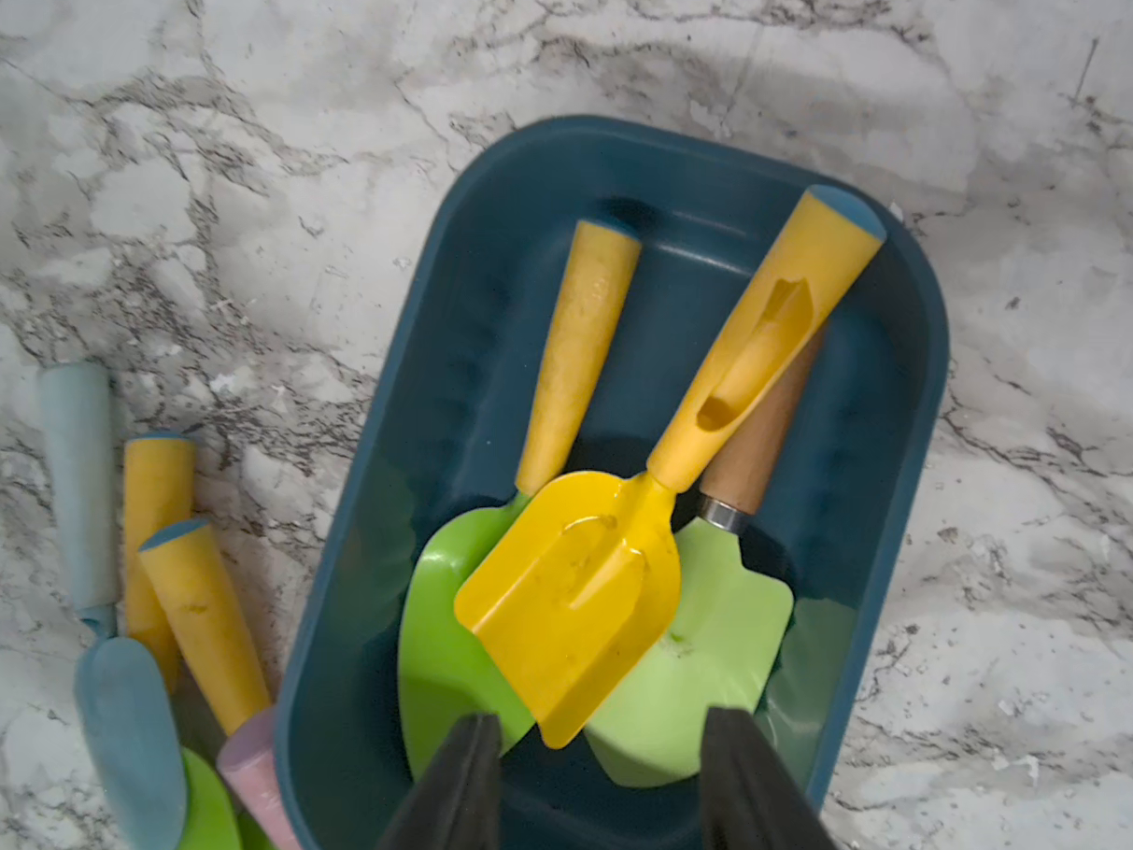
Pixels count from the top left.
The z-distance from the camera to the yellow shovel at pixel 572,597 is 8.5 inches.
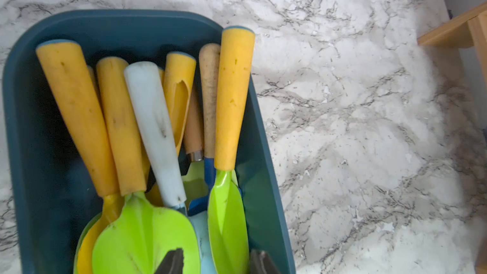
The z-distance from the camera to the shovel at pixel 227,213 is 6.9 inches.
